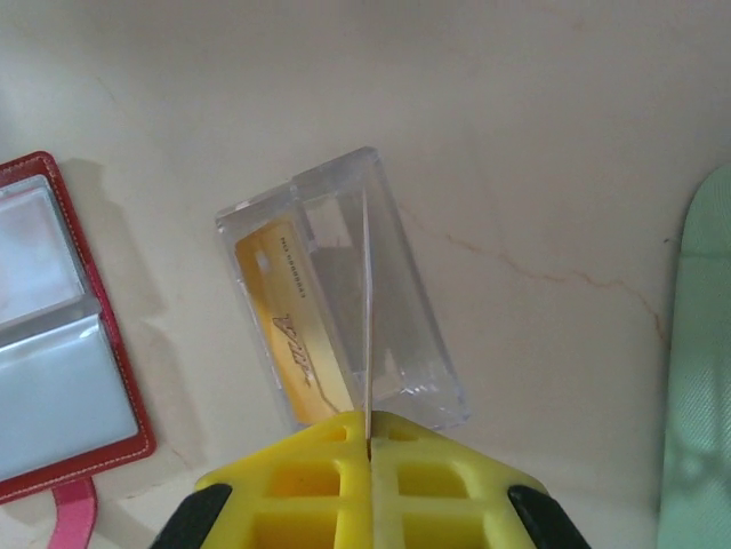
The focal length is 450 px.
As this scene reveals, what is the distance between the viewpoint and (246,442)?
0.223 meters

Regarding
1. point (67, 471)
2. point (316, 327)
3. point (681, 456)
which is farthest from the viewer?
point (67, 471)

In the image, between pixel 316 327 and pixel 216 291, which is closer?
pixel 316 327

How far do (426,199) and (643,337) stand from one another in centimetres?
12.4

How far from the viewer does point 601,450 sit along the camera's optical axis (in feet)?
0.717

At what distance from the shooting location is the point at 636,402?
0.711ft

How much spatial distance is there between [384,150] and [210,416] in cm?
15.6

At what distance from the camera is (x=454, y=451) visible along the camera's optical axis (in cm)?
7.3

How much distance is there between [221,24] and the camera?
0.213 metres

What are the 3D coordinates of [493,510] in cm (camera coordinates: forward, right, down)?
(5.8, 1.7, 3.0)

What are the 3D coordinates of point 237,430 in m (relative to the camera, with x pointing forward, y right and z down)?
(0.223, -0.063, 0.078)

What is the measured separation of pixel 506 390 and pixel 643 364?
0.221 feet

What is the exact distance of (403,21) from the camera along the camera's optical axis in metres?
0.211

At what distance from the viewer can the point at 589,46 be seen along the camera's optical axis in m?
0.209

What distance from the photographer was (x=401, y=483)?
0.229 feet

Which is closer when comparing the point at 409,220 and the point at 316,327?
the point at 316,327

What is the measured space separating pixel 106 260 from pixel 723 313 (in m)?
0.277
